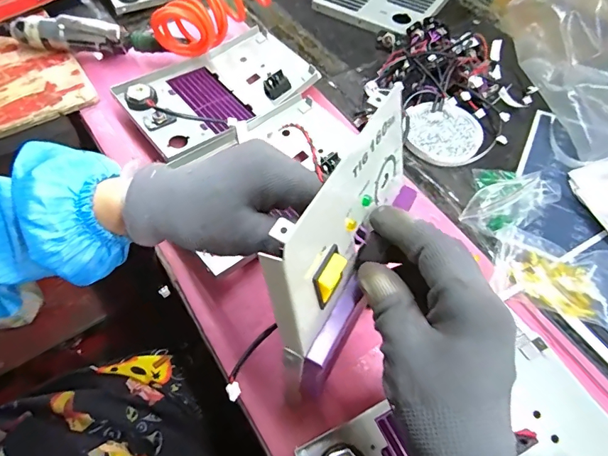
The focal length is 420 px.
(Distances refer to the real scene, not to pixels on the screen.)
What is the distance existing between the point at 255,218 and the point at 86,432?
37.4cm

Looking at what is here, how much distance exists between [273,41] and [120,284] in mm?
721

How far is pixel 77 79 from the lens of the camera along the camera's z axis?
0.579 m

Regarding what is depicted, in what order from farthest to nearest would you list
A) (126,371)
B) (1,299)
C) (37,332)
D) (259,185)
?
1. (37,332)
2. (126,371)
3. (1,299)
4. (259,185)

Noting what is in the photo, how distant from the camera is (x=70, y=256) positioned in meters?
0.284

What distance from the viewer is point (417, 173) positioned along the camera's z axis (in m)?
0.519

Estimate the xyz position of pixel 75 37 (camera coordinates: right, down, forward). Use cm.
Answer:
(-31.8, -26.5, 58.6)

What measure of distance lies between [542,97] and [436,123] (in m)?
0.166

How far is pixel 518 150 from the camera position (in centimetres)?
54.1

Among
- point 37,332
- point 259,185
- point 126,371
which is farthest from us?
point 37,332

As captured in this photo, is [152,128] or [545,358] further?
[152,128]

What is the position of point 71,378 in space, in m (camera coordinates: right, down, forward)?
(-0.275, 0.178, 0.498)

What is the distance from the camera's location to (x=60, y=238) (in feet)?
0.902

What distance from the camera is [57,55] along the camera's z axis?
0.605 meters

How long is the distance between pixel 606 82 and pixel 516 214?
21.5 cm

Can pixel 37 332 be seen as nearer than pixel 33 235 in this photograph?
No

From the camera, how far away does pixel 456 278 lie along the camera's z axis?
0.212 meters

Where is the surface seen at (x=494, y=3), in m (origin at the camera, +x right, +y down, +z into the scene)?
(0.329, -0.389, 0.738)

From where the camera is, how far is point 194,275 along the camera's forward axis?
426 millimetres

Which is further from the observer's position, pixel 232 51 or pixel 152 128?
pixel 232 51

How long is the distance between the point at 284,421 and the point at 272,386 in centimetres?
3.2

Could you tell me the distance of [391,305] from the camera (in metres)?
0.229

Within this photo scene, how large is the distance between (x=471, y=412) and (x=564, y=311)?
28.6 centimetres
